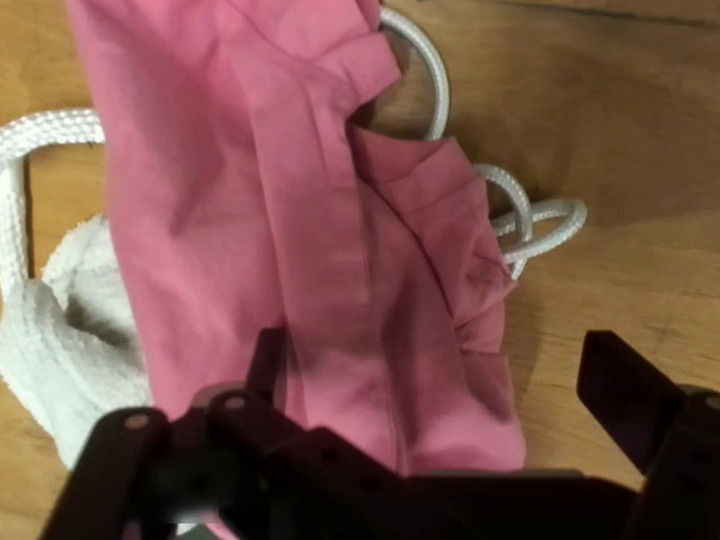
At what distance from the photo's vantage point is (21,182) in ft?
0.82

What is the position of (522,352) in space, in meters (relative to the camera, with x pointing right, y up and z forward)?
(0.071, -0.036, 0.245)

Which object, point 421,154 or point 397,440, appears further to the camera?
point 421,154

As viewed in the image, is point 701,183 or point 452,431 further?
point 701,183

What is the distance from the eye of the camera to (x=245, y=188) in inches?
7.20

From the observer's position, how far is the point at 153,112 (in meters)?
0.18

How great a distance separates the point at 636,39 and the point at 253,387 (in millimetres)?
174

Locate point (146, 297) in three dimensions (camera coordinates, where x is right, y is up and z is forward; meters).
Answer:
(-0.066, -0.009, 0.168)

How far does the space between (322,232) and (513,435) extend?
94 mm

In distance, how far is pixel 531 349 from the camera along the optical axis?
0.798 feet

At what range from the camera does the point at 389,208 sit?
198mm

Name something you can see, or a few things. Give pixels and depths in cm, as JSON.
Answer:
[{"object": "pink cloth", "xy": [209, 188], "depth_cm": 18.0}]

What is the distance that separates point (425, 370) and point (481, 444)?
0.03 meters

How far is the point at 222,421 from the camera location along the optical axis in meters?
0.11

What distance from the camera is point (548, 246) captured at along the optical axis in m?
0.21

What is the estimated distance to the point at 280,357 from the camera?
0.455 feet

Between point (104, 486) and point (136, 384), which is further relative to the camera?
point (136, 384)

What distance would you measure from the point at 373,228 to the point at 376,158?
0.03 m
